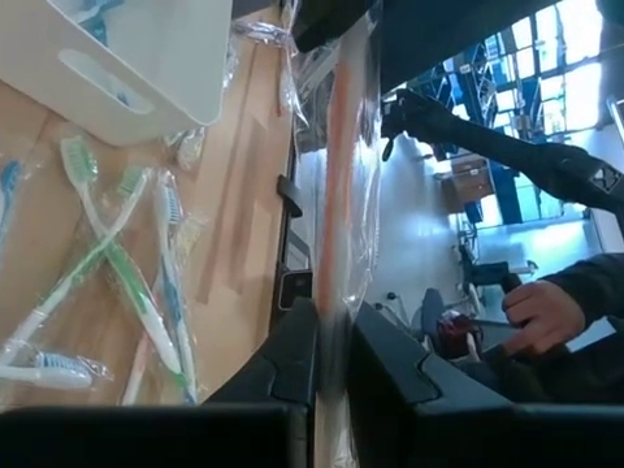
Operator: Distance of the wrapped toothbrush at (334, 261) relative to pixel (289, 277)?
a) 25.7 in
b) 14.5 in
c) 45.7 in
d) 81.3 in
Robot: b
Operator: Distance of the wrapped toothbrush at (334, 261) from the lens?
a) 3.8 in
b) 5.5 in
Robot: a
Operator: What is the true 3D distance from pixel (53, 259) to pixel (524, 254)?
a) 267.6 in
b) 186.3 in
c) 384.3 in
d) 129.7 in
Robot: b
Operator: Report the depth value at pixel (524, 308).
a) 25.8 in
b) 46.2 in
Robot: a
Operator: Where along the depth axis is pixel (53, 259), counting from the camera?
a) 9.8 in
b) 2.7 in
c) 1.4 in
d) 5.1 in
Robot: a
